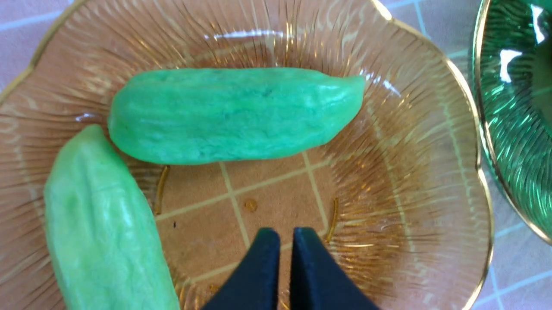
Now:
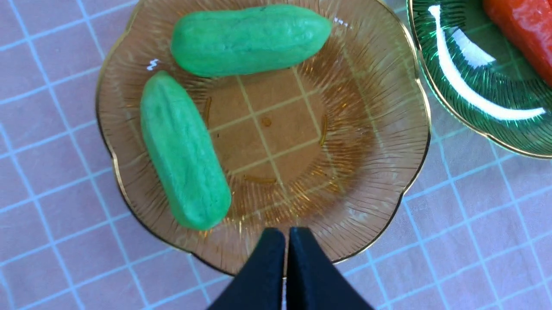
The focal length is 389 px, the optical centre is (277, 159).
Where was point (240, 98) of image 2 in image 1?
[214, 169]
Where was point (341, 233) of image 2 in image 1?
out of view
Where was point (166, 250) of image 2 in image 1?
out of view
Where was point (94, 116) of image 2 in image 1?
out of view
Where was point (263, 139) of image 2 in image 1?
[243, 230]
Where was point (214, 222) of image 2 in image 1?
out of view
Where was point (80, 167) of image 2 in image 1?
out of view
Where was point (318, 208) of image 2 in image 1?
out of view
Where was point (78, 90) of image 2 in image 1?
out of view
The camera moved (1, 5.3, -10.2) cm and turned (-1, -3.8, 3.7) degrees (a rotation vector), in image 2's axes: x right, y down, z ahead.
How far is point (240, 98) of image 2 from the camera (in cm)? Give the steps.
In image 1: (214, 169)
Lens distortion: small
With the camera's turn undone = (214, 169) rotated by (1, 3.8, -3.7) degrees = (241, 165)
Shift in y = 165 − 98 = 67 px
Pixels from centre = 165 − 159 = 6 px
Depth = (focal length × move down − pixels from centre × move ahead) ÷ shift = (389 × 5.3 − 6 × (-10.2)) ÷ 67 = (2061.7 − (-61.2)) ÷ 67 = 2122.9 ÷ 67 = 31.7 cm
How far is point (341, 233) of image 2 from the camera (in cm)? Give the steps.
In image 1: out of view, so can't triangulate
Estimated depth ≈ 31.7 cm
